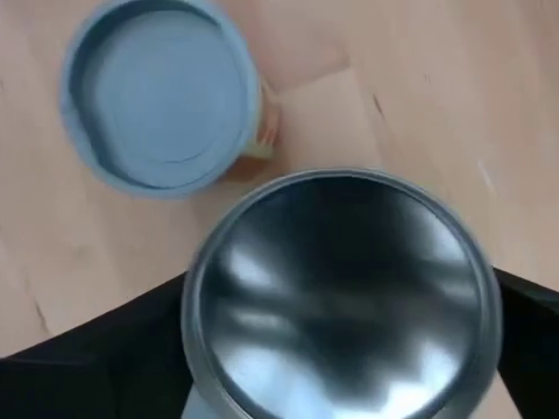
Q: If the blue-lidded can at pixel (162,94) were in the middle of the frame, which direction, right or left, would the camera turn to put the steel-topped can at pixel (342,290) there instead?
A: Right.
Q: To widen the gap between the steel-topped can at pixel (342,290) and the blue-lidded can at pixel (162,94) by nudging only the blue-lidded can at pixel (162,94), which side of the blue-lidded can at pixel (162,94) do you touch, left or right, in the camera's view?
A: Right.
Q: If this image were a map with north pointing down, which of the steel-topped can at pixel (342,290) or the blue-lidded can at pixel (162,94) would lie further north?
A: The steel-topped can.
